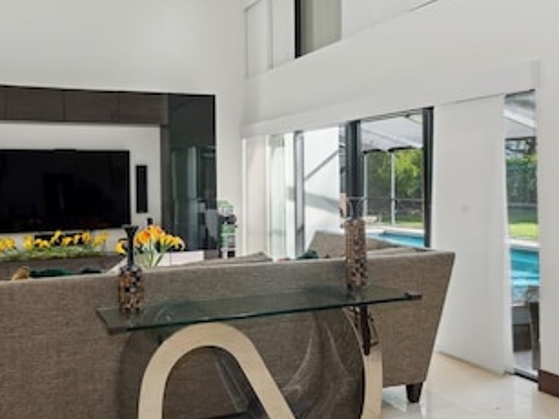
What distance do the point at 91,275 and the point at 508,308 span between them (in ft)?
9.25

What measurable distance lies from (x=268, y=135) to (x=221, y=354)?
4571 millimetres

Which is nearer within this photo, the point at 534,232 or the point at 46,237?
the point at 534,232

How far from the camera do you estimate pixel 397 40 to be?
491 centimetres

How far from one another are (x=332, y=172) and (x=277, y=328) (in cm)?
345

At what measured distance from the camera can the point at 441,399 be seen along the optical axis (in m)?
3.64

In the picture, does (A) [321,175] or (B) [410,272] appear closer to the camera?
(B) [410,272]

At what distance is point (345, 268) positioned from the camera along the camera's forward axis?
10.3 feet

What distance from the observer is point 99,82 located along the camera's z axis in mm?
6744

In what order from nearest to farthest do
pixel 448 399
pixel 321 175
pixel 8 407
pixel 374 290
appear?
1. pixel 8 407
2. pixel 374 290
3. pixel 448 399
4. pixel 321 175

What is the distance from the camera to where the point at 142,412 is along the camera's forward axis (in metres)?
2.46

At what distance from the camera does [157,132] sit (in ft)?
23.8

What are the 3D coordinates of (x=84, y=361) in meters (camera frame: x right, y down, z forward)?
(-0.86, 0.67, 2.58)

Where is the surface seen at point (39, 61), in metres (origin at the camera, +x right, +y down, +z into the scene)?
(-2.71, -1.67, 6.42)

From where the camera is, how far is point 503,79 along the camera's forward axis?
12.8 ft

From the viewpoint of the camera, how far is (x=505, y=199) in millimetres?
4073

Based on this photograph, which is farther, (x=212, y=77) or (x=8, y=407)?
(x=212, y=77)

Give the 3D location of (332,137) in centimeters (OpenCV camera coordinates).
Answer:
(54, -76, 623)

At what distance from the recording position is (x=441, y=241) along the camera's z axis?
455 centimetres

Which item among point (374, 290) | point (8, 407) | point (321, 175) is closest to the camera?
point (8, 407)

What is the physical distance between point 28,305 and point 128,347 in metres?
0.49

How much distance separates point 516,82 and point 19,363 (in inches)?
128

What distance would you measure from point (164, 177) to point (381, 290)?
4.74 m
